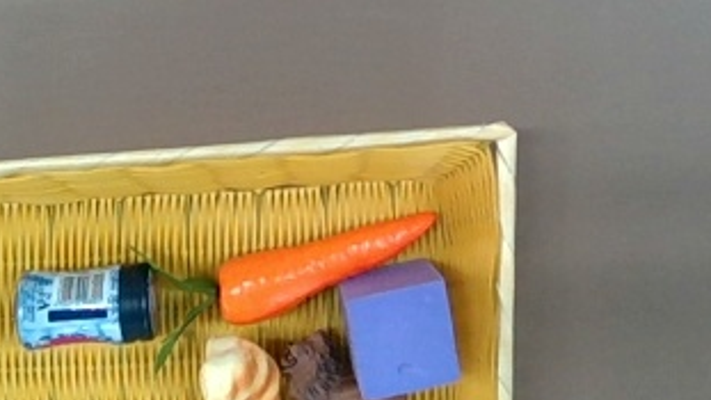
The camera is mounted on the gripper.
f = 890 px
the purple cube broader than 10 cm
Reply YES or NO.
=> NO.
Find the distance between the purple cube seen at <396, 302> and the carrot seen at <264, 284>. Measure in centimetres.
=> 8.1
